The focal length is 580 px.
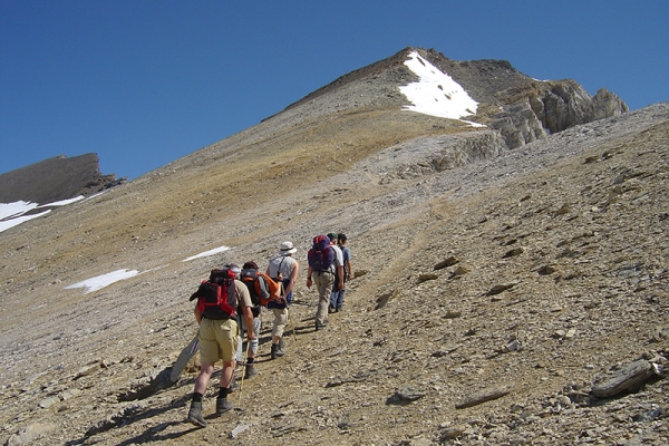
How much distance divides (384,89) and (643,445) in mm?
59622

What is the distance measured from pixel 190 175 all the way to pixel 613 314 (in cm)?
4341

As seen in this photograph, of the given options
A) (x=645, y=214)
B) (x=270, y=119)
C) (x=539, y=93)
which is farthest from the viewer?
(x=270, y=119)

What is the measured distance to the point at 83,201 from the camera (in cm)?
6009

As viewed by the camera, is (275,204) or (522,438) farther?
(275,204)

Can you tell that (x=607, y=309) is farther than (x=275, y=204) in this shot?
No

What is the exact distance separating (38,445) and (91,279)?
19.3m

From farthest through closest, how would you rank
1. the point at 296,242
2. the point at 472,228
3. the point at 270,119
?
1. the point at 270,119
2. the point at 296,242
3. the point at 472,228

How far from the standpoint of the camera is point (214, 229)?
1156 inches

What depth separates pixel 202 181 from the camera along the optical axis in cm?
4153

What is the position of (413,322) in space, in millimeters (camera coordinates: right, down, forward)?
(1202, 1527, 8812)

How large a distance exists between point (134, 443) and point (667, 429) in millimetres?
5960

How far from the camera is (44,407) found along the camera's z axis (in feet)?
31.9

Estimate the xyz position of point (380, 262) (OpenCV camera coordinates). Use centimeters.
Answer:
(109, 93, 1357)

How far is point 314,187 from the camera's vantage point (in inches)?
1281

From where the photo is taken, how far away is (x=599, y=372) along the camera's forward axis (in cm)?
541

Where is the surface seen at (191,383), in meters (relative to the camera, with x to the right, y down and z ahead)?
(-2.24, 2.51, 9.02)

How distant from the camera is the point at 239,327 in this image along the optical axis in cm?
789

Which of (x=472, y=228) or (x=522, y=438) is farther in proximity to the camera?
(x=472, y=228)

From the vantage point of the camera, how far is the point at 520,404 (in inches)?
212

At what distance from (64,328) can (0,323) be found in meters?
6.68

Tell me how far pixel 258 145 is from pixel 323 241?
140 feet

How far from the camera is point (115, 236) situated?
3341 cm
